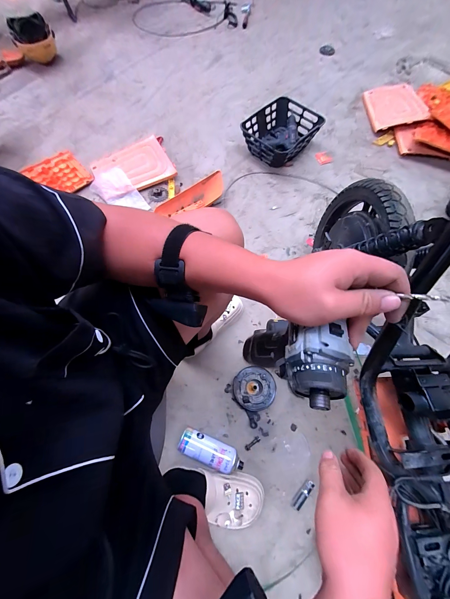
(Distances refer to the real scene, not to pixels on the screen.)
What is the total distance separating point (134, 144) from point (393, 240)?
1.25 m

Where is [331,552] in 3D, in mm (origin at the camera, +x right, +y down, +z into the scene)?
(94, 223, 211)

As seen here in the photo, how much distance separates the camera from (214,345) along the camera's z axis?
0.83 m

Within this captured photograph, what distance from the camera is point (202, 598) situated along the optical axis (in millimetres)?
278

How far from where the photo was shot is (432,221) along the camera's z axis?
1.197 feet

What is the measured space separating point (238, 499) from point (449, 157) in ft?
5.64

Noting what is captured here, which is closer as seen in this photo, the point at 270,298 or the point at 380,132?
the point at 270,298

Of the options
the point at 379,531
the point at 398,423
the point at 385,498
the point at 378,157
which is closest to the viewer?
the point at 379,531

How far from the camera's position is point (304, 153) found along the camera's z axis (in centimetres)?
122.3

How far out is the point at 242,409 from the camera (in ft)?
2.48

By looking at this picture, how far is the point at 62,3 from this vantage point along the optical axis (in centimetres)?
146.4

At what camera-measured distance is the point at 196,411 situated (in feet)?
2.48

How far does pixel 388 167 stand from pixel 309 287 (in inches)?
55.33

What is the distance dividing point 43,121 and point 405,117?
1932mm

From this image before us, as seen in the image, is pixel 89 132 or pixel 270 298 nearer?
pixel 270 298

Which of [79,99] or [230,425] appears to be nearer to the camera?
[230,425]

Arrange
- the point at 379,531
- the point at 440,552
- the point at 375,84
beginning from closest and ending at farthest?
the point at 379,531, the point at 440,552, the point at 375,84

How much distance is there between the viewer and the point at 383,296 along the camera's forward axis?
21.0cm

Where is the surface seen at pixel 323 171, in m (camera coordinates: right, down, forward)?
(0.486, -0.632, 1.182)

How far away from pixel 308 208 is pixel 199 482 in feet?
3.58

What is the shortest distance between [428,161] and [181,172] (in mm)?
1218

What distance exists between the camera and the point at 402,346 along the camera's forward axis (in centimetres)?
53.8

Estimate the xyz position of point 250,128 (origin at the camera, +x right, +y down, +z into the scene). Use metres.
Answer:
(0.127, -0.840, 1.177)
